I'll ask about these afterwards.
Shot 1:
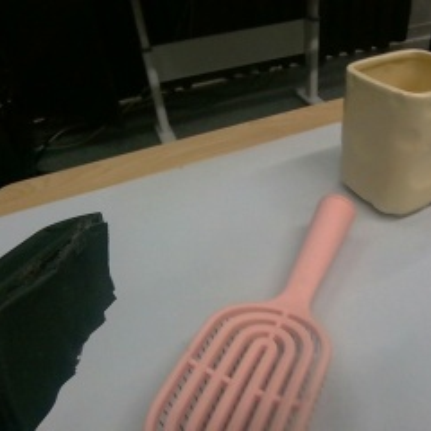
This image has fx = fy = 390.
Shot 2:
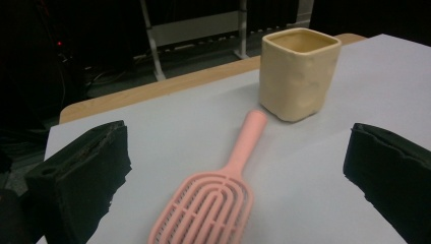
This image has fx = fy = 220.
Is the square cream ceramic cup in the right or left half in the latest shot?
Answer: right
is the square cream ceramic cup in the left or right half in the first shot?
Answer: right
